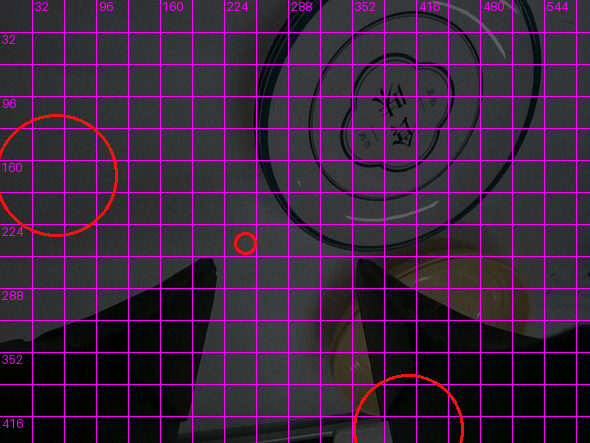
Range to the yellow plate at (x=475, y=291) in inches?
13.5 inches
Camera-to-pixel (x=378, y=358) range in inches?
4.4 inches
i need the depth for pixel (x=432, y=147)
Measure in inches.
9.7 inches
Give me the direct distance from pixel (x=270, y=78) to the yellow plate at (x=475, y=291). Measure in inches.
11.0 inches
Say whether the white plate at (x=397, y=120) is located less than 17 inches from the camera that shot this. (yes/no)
Yes
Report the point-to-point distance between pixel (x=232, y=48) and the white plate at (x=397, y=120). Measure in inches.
4.3 inches
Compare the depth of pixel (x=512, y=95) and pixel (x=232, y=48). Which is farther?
Pixel (x=512, y=95)
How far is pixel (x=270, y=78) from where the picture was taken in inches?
7.3 inches
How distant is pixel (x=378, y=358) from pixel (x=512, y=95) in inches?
8.3 inches
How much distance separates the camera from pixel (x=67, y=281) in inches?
9.9 inches
